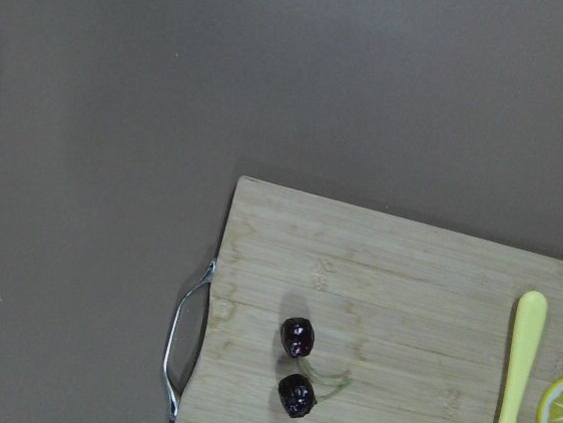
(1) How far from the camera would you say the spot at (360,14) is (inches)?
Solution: 13.0 in.
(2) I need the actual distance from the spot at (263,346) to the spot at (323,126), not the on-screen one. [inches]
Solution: 6.3 in.
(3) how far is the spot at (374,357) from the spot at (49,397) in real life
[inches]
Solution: 9.1 in.
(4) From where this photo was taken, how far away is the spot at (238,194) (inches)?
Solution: 12.4 in.
